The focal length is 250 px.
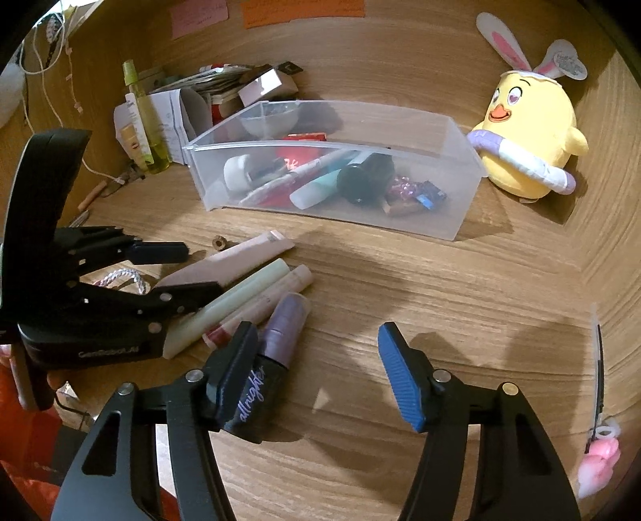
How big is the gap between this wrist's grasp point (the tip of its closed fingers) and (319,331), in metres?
0.022

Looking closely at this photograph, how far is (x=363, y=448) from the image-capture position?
10.2cm

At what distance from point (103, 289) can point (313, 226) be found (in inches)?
6.76

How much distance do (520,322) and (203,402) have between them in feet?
0.669

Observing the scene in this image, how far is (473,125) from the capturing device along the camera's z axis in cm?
29.2

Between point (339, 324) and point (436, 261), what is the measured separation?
9.5 centimetres

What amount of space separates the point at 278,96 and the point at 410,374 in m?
0.403

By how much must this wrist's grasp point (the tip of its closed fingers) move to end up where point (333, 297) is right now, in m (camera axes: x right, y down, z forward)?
(0.011, -0.015, 0.038)

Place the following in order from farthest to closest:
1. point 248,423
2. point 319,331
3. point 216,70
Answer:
point 216,70 → point 319,331 → point 248,423

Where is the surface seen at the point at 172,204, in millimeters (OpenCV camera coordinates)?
(-179, -77, 266)

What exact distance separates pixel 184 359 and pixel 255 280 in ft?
0.243

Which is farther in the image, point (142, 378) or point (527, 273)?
point (527, 273)

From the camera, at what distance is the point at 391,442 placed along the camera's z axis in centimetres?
10.3

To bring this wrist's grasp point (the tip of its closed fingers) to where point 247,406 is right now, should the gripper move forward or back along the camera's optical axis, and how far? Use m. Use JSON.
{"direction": "back", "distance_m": 0.034}

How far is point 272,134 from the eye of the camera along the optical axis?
317 mm

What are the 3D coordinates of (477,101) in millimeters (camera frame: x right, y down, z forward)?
(252, -257, 259)

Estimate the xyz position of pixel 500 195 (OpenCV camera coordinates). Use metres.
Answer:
(0.239, -0.092, 0.245)

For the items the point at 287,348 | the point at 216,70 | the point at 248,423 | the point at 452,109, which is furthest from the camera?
the point at 452,109

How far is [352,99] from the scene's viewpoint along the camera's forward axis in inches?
13.28

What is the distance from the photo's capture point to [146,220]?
252 mm

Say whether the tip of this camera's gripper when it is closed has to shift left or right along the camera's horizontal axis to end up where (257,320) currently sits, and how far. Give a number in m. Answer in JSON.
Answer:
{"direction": "left", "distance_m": 0.037}

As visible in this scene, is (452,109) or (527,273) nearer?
(527,273)

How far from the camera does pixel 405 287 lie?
169 millimetres

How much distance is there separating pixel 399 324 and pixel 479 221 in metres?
0.154

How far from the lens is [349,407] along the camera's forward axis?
0.119m

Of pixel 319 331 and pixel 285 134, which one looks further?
pixel 285 134

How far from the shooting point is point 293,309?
0.143 m
